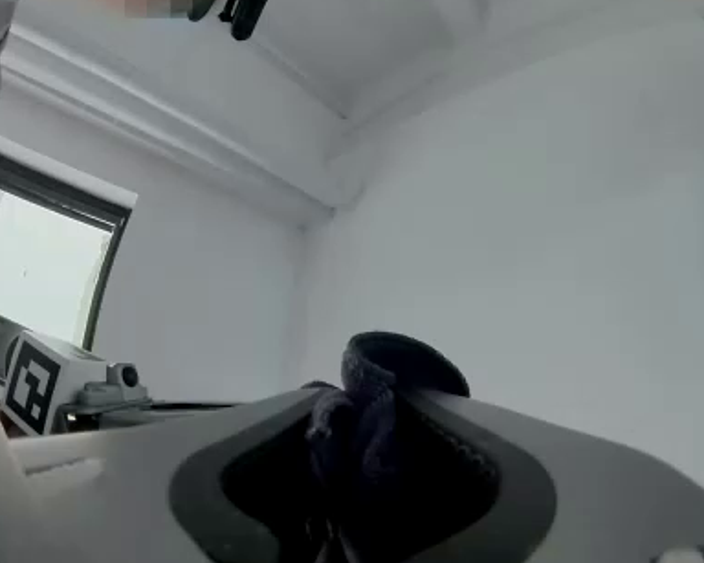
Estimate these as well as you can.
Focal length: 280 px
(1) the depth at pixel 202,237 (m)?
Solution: 1.478 m
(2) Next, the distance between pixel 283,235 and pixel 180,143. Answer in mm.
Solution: 868 mm
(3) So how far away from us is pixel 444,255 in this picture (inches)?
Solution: 43.9 in
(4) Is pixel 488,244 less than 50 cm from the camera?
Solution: nope
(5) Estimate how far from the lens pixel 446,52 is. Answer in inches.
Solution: 58.9 in
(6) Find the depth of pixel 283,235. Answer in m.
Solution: 1.840 m
